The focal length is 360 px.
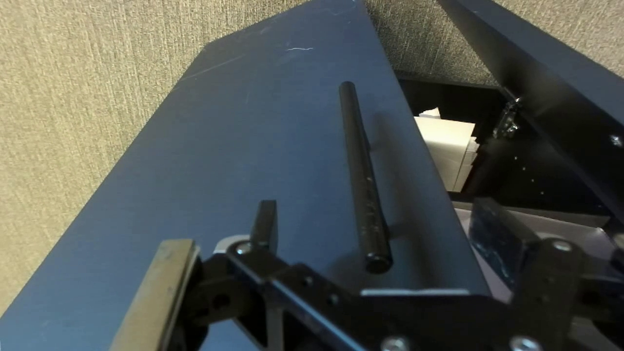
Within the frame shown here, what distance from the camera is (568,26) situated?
780mm

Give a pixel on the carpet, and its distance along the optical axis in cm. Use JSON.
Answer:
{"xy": [73, 122], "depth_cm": 96.8}

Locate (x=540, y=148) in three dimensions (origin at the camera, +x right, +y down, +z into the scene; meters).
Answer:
(0.412, -0.050, 0.644)

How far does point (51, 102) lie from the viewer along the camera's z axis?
36.70 inches

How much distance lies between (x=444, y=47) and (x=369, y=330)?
864 millimetres

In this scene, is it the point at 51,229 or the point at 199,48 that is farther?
the point at 51,229

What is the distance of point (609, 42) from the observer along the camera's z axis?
0.795 m

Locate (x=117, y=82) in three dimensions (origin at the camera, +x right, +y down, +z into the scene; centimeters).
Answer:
(-48.4, -23.4, 89.3)

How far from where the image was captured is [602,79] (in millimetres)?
220

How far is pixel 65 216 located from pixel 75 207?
6.4 centimetres

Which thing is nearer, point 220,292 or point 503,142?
point 220,292

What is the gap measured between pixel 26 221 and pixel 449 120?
135.8 cm

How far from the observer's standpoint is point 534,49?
27.6cm

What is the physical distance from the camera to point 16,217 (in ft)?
3.921

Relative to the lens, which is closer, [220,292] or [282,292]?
[282,292]

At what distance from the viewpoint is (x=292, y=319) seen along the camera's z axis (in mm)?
99

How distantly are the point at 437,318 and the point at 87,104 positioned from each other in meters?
1.068

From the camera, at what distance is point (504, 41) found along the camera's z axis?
319 mm
